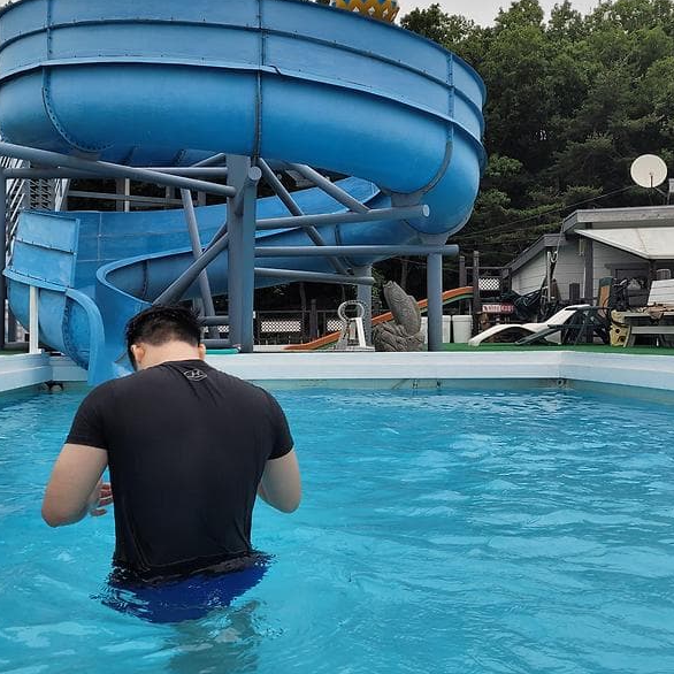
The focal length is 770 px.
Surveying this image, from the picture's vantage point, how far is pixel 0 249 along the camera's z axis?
10992mm

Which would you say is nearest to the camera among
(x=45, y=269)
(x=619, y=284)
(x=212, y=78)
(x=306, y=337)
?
(x=212, y=78)

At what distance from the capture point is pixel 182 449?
198cm

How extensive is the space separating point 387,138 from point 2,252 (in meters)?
5.84

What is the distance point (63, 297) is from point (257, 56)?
3.82 meters

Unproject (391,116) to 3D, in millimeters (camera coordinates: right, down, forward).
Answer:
(666, -2686, 9278)

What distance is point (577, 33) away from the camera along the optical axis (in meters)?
43.0

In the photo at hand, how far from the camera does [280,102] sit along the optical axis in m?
8.58

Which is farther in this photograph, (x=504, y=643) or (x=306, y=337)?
(x=306, y=337)

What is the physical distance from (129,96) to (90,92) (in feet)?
1.44

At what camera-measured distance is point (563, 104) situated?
36927 millimetres

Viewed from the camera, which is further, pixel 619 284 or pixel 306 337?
pixel 306 337

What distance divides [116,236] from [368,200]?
441 cm

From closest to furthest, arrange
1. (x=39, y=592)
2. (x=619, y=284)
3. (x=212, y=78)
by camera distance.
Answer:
1. (x=39, y=592)
2. (x=212, y=78)
3. (x=619, y=284)

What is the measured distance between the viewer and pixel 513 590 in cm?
276

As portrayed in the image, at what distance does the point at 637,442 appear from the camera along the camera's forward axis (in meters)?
6.10

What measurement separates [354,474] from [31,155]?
20.7 feet

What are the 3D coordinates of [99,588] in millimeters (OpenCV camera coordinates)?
(-834, 881, 2711)

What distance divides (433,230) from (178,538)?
10.6 meters

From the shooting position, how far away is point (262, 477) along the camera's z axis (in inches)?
90.0

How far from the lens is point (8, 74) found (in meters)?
8.63

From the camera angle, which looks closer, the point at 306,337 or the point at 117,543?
the point at 117,543

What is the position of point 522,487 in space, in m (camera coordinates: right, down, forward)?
(1.08, 0.87, 4.53)
